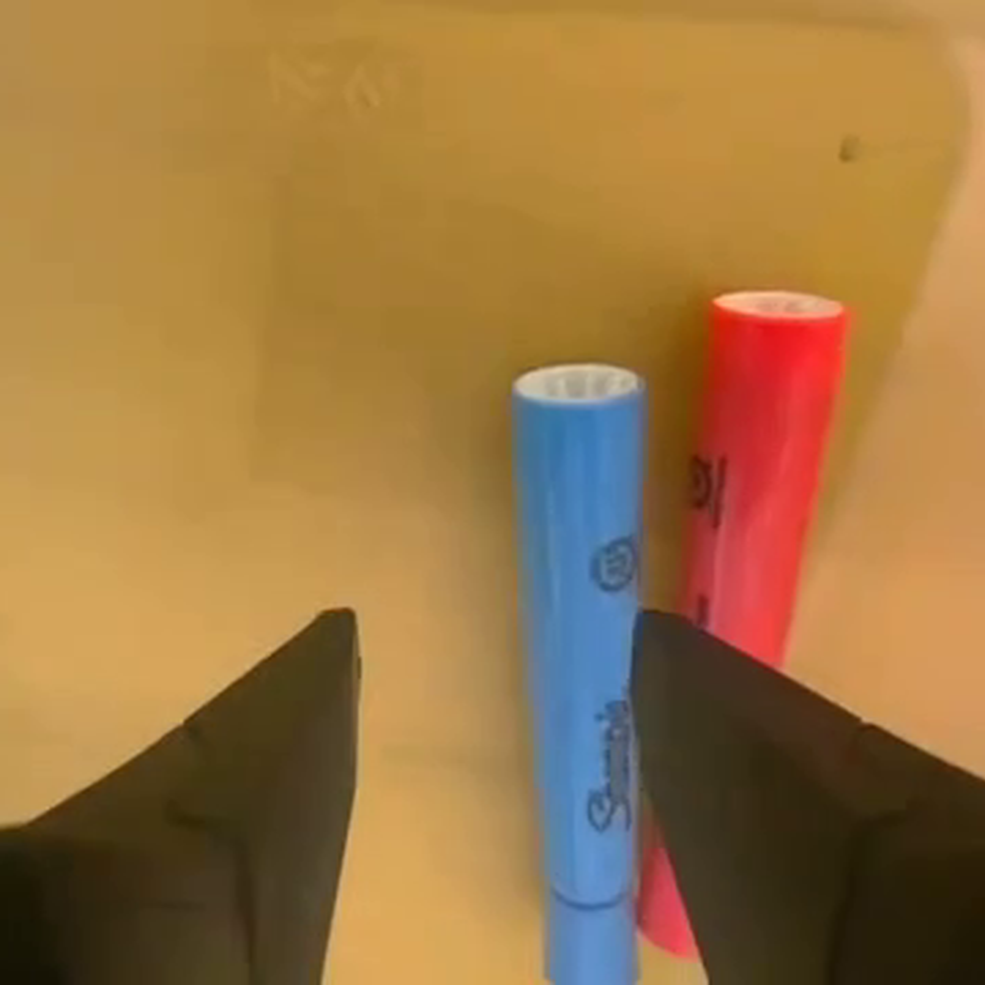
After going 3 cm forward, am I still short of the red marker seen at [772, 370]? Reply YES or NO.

NO

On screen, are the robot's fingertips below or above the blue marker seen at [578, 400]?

below

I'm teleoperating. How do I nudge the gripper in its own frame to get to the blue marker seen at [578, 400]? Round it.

right by 0.01 m, up by 0.03 m, forward by 0.02 m

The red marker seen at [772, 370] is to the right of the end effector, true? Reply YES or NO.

YES

